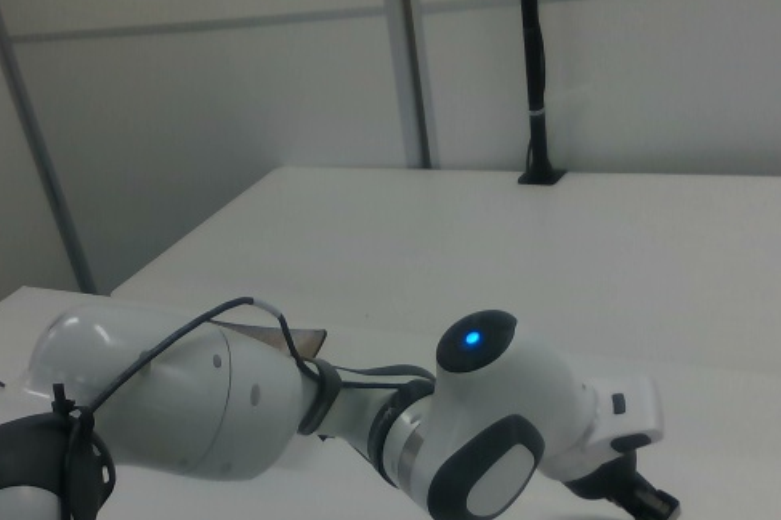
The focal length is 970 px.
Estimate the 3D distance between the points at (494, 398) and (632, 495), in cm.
21.8
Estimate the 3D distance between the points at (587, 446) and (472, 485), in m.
0.125
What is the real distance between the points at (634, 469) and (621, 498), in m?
0.044
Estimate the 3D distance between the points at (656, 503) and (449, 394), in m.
0.258
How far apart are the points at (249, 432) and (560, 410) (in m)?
0.288
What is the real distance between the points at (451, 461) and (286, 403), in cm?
17.4
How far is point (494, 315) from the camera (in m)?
0.791
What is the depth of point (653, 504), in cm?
90.0
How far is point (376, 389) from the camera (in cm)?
85.9
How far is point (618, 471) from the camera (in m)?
0.881
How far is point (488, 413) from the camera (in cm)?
77.7
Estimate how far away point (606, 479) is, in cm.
88.0
